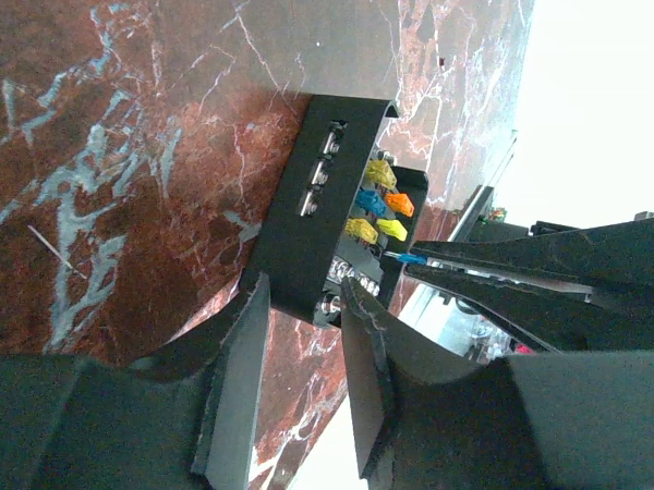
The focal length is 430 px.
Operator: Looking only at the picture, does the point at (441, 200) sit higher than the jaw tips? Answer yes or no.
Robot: Yes.
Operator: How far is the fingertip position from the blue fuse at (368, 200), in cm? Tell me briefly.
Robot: My estimate: 4.6 cm.
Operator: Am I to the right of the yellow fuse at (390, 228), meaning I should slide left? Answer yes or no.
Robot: no
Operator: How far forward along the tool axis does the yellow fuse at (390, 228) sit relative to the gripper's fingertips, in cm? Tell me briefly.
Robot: 4.1 cm forward.
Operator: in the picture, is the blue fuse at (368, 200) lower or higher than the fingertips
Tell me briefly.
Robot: In the picture, the blue fuse at (368, 200) appears higher than the fingertips.
